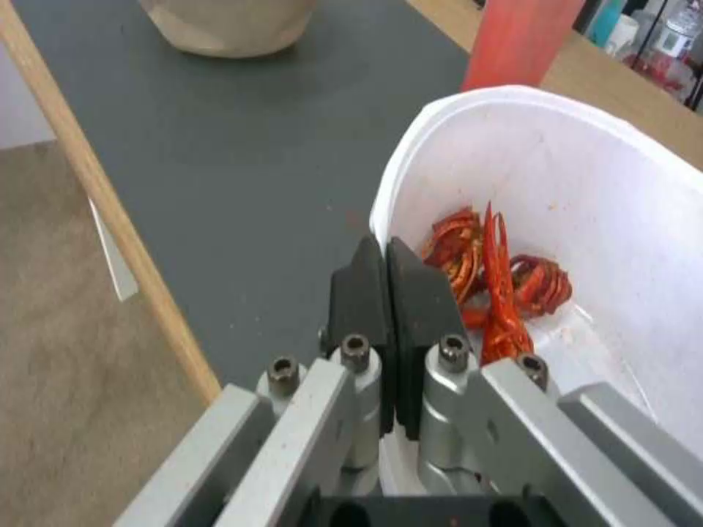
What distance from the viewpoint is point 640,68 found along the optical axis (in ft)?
2.43

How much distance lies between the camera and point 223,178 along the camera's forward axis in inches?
9.78

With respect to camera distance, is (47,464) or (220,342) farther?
(47,464)

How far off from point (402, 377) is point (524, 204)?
17.3 centimetres

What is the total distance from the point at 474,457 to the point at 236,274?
0.16 meters

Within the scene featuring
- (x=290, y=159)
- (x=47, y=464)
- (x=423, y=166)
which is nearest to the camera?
(x=423, y=166)

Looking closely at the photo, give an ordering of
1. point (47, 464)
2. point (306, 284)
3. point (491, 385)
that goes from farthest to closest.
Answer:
point (47, 464) > point (306, 284) > point (491, 385)

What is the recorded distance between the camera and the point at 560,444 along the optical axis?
2.43 inches

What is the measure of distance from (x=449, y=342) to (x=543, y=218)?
17.9 centimetres

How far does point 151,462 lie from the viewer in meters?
0.83

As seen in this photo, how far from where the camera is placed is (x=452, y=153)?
0.20m

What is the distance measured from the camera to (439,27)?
45.8 cm

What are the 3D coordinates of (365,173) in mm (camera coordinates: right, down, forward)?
(10, -53, 283)

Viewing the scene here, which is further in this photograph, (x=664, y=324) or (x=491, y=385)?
(x=664, y=324)

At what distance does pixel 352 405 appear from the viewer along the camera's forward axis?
0.275ft

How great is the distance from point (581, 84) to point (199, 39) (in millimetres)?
473

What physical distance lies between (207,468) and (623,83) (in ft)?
2.17

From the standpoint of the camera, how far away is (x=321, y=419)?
0.07 meters

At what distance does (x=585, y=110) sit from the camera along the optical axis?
0.21 metres

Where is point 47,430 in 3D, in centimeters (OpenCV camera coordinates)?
(-72.0, 29.8, 82.9)

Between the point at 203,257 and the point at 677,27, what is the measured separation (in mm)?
1203

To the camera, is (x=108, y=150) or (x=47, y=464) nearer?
(x=108, y=150)

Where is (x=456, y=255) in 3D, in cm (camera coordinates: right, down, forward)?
(6.1, -0.3, 20.9)
